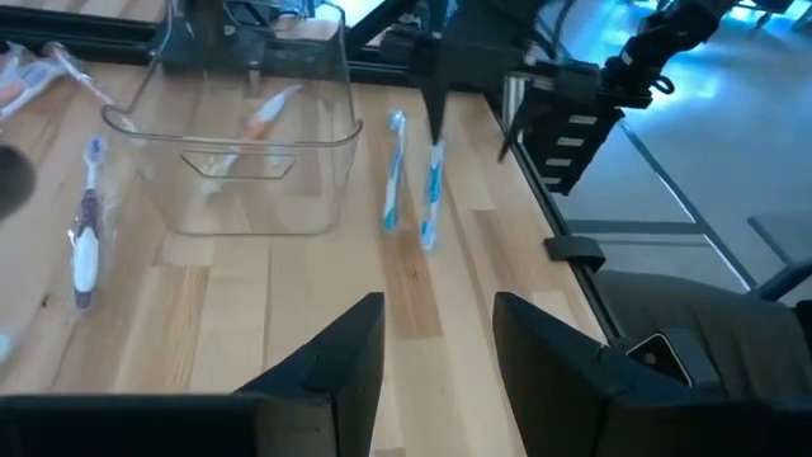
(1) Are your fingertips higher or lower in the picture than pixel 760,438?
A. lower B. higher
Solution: B. higher
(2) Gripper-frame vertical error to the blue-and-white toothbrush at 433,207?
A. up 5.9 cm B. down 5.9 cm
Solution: B. down 5.9 cm
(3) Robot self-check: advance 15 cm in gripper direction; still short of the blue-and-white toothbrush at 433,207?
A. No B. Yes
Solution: B. Yes
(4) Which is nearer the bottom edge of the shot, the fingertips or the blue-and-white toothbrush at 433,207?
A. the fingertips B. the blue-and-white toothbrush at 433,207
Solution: A. the fingertips
